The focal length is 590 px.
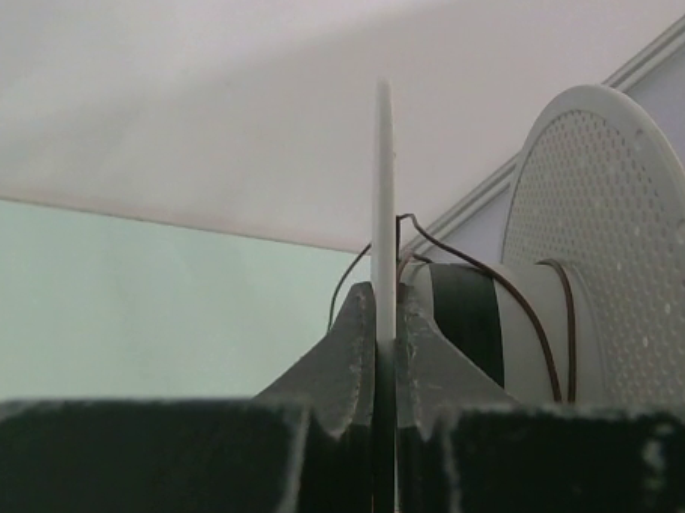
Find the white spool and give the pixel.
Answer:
(616, 256)

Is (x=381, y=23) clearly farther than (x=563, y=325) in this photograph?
Yes

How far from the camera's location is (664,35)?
0.832 meters

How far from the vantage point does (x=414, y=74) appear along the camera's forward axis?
0.717 meters

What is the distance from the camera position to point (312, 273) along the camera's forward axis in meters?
0.921

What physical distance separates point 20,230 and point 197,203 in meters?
0.208

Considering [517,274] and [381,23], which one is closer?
[517,274]

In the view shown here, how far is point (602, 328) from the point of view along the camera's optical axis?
165mm

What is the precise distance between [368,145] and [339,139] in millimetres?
50

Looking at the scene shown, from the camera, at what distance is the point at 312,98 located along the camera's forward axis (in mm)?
689

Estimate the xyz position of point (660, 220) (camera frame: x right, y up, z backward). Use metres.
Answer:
(0.078, 0.009, -0.138)

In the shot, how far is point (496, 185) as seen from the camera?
99.9 centimetres

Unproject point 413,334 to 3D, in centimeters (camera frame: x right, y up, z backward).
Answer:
(1.3, -1.4, -10.9)

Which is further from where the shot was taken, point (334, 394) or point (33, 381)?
point (33, 381)

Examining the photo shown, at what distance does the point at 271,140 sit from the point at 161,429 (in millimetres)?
711

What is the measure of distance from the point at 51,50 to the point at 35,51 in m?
0.013

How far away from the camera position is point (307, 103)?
694 mm

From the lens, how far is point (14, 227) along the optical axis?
2.072 feet
